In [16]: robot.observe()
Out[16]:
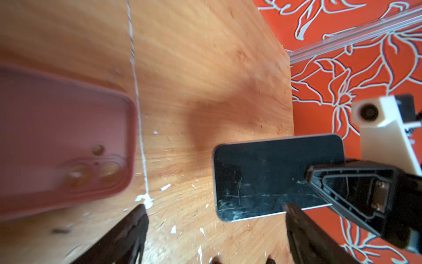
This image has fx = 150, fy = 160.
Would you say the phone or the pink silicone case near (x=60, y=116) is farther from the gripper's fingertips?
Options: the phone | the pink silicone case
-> the pink silicone case
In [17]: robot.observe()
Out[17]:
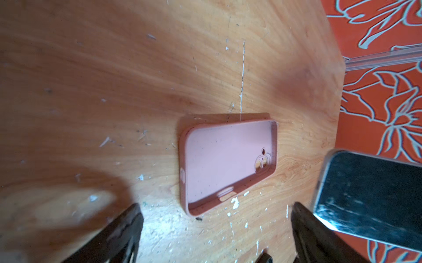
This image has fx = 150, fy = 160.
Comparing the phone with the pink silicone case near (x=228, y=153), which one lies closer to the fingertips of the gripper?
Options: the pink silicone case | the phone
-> the pink silicone case
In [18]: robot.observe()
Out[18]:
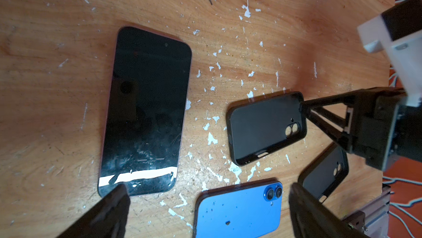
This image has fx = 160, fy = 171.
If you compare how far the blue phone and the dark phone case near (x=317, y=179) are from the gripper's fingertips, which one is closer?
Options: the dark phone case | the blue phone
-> the blue phone
